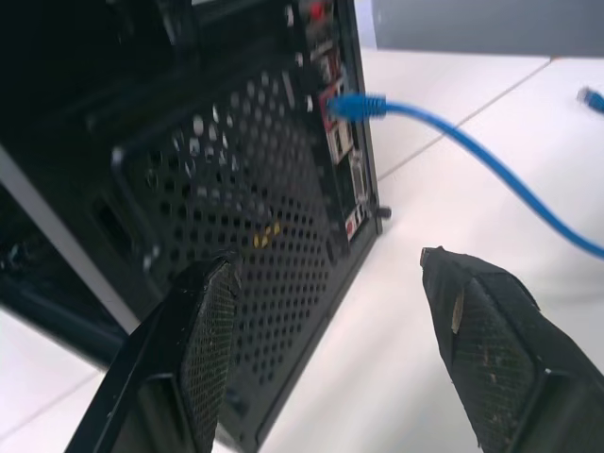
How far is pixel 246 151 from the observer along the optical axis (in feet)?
0.48

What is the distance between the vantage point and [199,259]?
0.13m

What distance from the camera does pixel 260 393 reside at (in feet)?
0.59

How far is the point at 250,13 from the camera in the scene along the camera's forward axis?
0.14 metres

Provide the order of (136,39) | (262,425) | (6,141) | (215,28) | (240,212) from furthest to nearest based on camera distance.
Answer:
(262,425) → (240,212) → (215,28) → (136,39) → (6,141)

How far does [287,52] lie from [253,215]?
0.07m

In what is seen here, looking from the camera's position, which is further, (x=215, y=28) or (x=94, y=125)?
(x=215, y=28)

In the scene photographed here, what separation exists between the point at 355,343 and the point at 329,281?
0.132 ft

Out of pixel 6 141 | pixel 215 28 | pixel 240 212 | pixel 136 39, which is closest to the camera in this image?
pixel 6 141

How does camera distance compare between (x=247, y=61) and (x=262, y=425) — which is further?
(x=262, y=425)

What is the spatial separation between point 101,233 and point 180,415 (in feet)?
0.19

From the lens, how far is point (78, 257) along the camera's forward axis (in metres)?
0.10

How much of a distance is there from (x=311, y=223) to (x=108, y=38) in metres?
0.13

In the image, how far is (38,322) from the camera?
29.7 centimetres

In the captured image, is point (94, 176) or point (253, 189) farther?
point (253, 189)

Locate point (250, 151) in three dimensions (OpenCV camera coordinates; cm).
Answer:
(-2.0, -3.1, 14.9)

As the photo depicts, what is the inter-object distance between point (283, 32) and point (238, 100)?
0.136 ft

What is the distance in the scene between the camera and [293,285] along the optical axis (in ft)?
0.63

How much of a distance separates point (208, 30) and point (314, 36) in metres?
0.07

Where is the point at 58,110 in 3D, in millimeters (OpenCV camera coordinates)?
(-58, -28, 87)

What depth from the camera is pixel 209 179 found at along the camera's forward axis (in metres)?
0.13

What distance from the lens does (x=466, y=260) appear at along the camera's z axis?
84 millimetres

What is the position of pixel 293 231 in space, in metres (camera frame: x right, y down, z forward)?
(-0.004, 0.002, 0.185)
